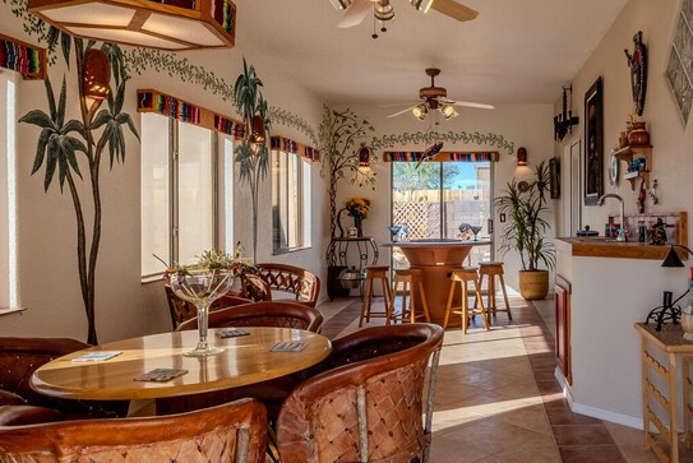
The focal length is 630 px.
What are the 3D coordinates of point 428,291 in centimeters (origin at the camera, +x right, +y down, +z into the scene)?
(93, 68, 714)

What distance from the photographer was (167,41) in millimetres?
2497

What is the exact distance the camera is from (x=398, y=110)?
10061mm

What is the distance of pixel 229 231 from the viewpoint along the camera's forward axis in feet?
19.2

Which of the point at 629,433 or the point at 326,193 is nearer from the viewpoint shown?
the point at 629,433

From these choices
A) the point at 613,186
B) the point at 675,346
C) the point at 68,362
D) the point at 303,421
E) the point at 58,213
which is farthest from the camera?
the point at 613,186

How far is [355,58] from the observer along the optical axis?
6951 mm

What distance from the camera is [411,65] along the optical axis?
23.9 feet

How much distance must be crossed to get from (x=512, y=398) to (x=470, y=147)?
20.2 feet

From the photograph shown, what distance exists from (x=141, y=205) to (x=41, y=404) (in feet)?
7.43

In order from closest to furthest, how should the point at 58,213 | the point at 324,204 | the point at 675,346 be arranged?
1. the point at 675,346
2. the point at 58,213
3. the point at 324,204

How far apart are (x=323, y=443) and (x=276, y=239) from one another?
18.5ft

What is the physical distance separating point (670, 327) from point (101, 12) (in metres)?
3.02

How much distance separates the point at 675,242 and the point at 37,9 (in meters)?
3.46

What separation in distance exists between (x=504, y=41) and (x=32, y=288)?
16.1ft

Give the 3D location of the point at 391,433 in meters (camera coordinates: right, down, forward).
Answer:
(0.13, 0.60, 1.88)

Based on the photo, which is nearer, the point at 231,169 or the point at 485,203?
the point at 231,169

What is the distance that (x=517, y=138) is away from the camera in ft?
32.2

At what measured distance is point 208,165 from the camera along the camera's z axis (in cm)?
553

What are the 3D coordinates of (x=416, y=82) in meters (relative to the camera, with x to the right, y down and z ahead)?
(0.92, -1.96, 8.19)

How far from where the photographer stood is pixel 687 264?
3440 millimetres

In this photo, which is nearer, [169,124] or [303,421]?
[303,421]

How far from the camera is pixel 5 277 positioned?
3.13 m
